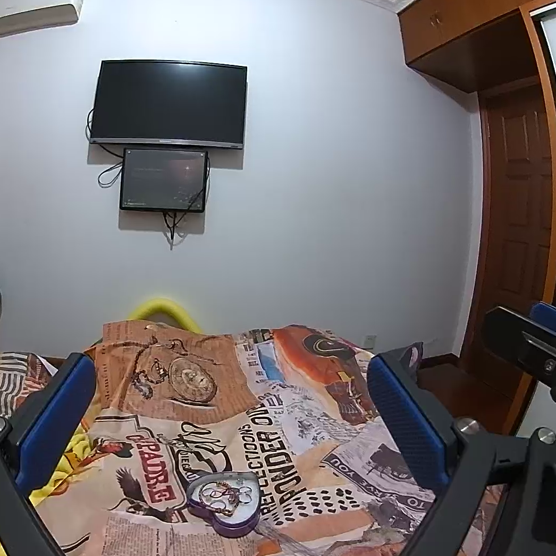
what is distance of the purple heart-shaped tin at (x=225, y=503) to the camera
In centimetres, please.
about 33.7 cm
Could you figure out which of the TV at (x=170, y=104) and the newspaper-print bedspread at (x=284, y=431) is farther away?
the TV
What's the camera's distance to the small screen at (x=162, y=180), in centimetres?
about 143.2 cm
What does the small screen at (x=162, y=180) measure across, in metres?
about 0.407 m
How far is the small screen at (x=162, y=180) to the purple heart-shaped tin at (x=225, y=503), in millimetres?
about 1327 mm
